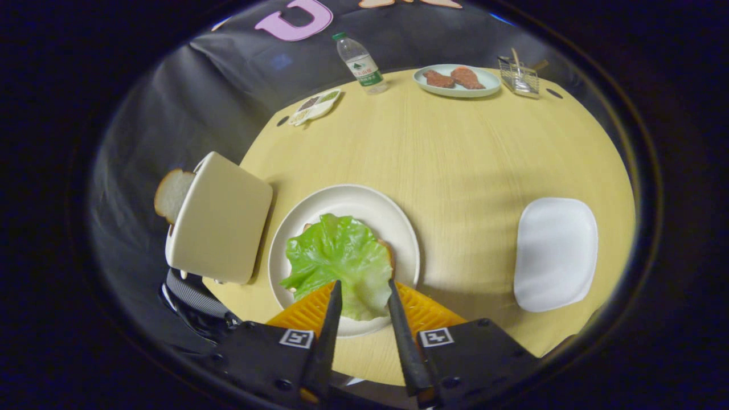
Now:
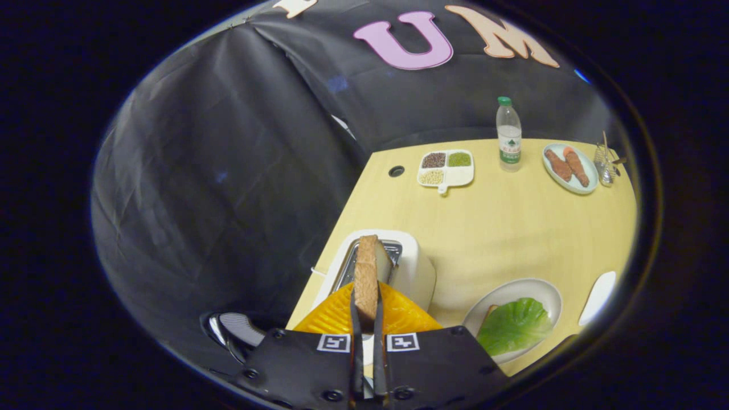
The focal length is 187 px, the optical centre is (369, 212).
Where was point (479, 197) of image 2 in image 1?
[332, 122]
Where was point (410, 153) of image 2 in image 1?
[299, 104]
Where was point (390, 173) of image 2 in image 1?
[279, 123]
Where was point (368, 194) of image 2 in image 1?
[258, 146]
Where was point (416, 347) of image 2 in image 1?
on the gripper
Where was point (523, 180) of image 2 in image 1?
[387, 98]
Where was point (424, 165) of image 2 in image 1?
[300, 109]
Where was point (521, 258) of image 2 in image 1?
[356, 166]
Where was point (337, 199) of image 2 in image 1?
hidden
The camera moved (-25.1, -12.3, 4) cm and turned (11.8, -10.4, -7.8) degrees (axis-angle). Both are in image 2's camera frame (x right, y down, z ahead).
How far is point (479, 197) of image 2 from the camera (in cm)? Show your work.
Same point in image 1: (332, 122)
Lens distortion: too large to triangulate
Depth by eye ≈ 39.9 cm
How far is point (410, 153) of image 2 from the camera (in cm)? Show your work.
Same point in image 1: (299, 104)
Lens distortion: too large to triangulate
Depth by eye ≈ 66.3 cm
